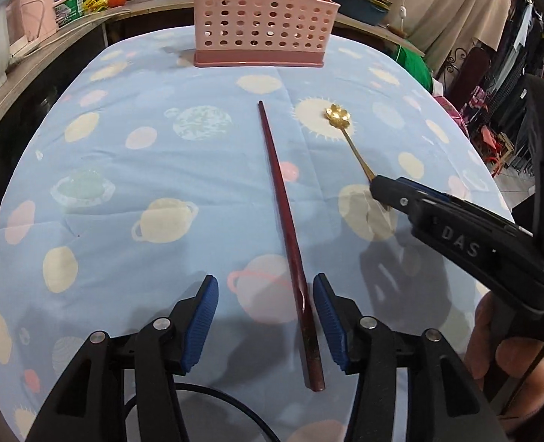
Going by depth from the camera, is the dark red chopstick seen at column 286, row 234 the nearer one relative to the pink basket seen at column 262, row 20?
yes
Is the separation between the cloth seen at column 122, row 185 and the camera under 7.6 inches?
yes
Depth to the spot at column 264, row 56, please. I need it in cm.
approximately 24.5 centimetres
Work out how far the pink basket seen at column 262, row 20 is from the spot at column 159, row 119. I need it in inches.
approximately 6.9 inches
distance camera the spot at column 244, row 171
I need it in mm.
approximately 165 millimetres
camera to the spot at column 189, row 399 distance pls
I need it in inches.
approximately 3.6 inches
